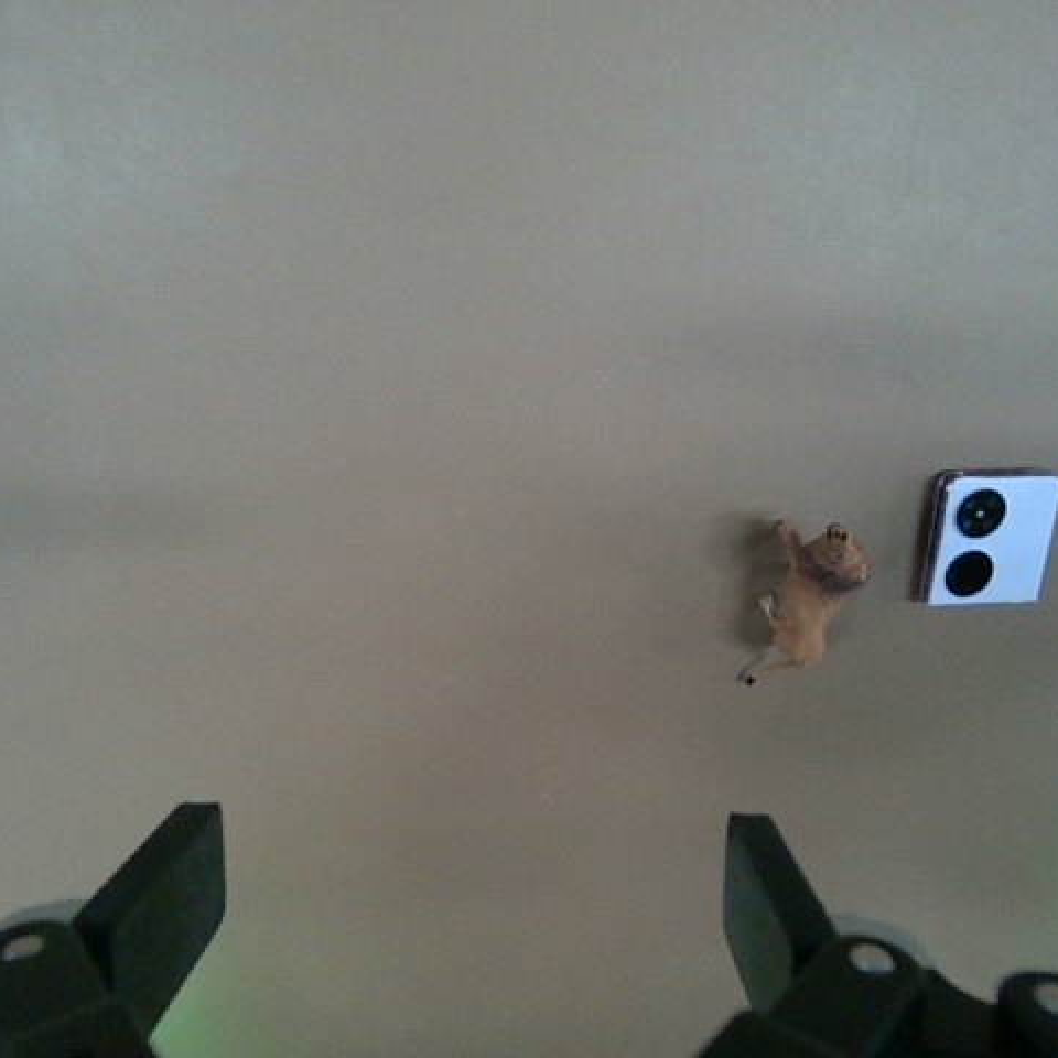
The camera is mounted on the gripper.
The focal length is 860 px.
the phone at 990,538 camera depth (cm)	51.4
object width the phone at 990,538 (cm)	8.0
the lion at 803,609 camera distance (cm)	48.6
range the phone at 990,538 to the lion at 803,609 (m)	0.133
